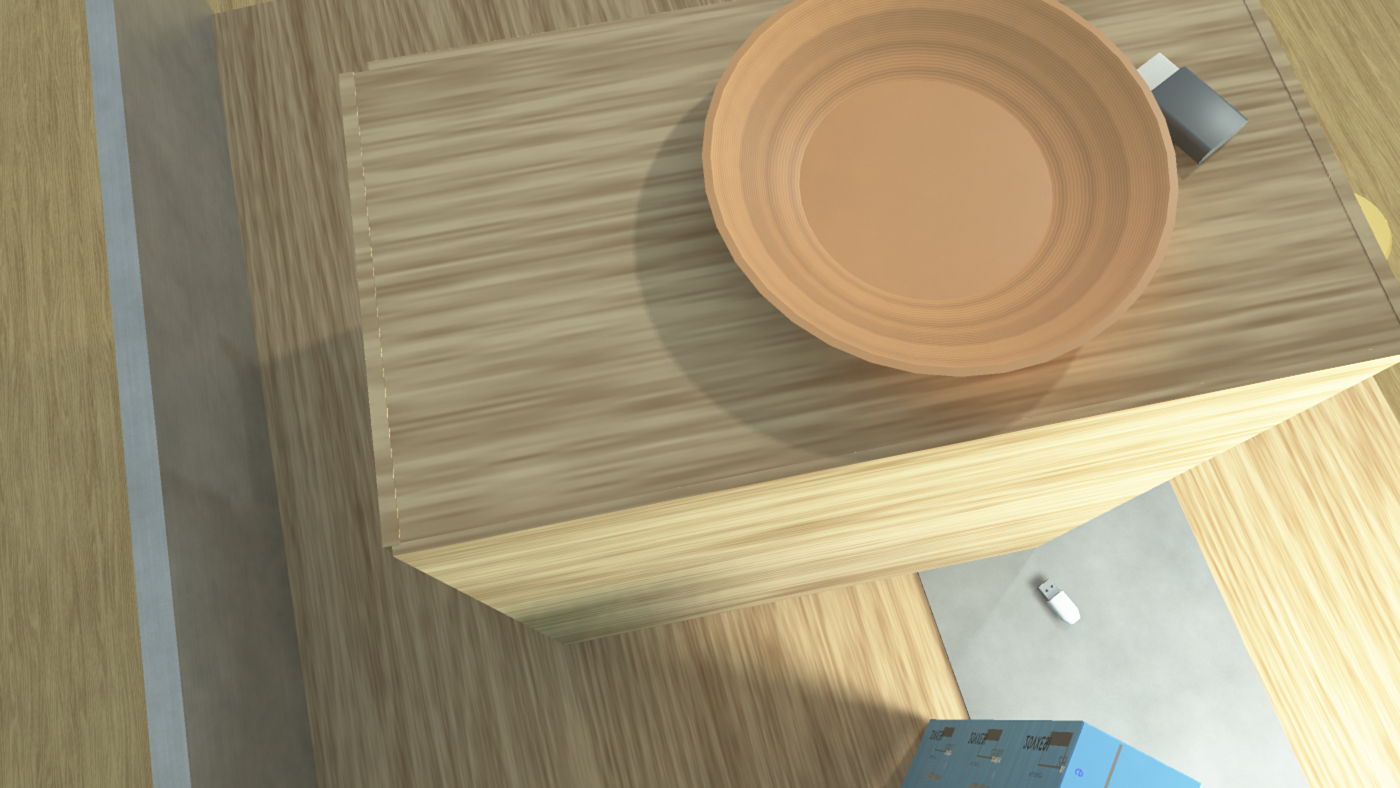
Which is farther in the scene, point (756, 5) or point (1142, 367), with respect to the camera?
point (756, 5)

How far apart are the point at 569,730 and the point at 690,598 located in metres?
0.179

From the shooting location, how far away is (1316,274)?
34.7 cm

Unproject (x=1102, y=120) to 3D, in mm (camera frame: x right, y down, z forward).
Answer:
(150, -102, 351)

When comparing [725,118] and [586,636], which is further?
[586,636]

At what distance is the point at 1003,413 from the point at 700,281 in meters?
0.118

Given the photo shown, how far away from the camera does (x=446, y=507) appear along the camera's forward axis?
0.321m

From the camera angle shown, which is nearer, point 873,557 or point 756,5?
point 756,5

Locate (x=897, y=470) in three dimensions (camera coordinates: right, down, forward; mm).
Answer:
(73, 28, 350)

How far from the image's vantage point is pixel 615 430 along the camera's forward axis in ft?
1.080

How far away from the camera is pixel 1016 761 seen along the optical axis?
46.5 centimetres

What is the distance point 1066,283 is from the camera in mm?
333

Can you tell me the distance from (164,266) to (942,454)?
57.0 cm

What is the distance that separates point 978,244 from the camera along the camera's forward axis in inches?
13.69

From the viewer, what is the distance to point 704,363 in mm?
337

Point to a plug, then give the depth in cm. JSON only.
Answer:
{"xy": [1059, 602], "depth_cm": 70.5}

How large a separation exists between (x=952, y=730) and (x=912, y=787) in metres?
0.060

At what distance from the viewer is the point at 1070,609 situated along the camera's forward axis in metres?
0.703
